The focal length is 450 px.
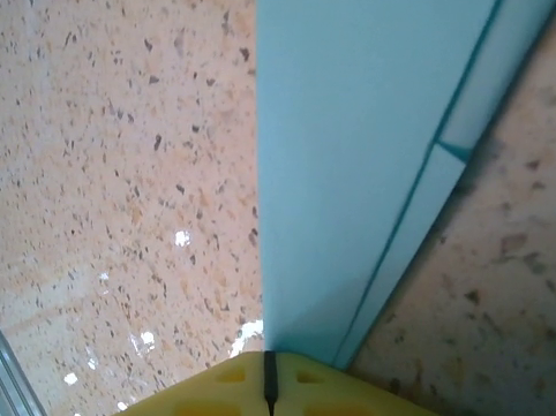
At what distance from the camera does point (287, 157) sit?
0.08 m

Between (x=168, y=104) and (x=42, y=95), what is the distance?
0.07 meters

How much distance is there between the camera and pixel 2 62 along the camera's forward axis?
0.530 feet

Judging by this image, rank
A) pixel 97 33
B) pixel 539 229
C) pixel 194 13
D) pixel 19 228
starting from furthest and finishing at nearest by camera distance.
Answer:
pixel 19 228 > pixel 97 33 > pixel 194 13 > pixel 539 229

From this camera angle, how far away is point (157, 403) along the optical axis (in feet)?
0.22

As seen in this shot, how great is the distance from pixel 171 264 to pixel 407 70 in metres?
0.08

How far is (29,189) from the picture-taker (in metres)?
0.17

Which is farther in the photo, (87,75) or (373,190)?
(87,75)

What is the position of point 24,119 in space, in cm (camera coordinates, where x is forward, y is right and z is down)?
(15.9, -9.1, -3.2)

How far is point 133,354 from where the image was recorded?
141mm

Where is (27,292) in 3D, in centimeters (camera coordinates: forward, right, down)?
(20.1, -11.4, 3.8)

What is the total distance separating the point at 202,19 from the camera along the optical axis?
0.288 ft

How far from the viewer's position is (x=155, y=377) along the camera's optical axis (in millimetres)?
135

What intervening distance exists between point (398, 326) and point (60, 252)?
13.4cm

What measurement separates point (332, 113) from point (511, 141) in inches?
1.00

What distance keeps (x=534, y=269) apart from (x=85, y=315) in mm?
147

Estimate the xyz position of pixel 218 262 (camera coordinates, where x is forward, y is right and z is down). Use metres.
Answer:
(0.102, -0.013, 0.012)

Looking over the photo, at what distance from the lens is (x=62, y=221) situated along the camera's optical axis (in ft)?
0.51

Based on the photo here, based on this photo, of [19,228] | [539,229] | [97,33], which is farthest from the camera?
[19,228]

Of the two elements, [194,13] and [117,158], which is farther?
[117,158]

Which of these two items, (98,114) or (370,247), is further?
(98,114)

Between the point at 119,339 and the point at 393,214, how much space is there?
0.369 ft

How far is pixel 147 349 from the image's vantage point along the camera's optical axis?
5.28 inches
